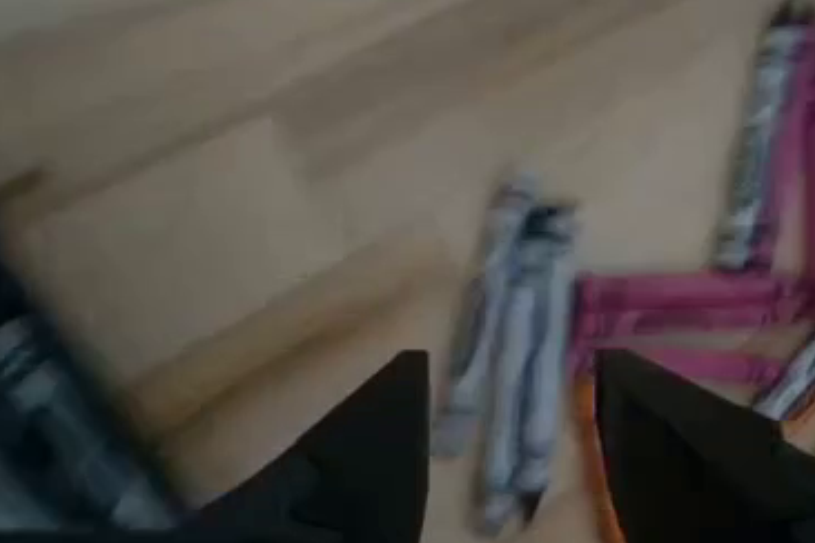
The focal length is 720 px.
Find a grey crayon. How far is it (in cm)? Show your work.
Pixel: (473, 352)
Opposite edges: (445, 455), (520, 175)
Size in the image = √((520 − 445)² + (455 − 175)²) = 290 px
True size ≈ 8.0 cm
Depth = focal length × true size / size in the image = 720 × 8.0 / 290 = 19.9 cm
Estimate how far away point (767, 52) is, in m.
0.23
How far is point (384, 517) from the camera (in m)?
0.07
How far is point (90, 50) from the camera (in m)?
0.17
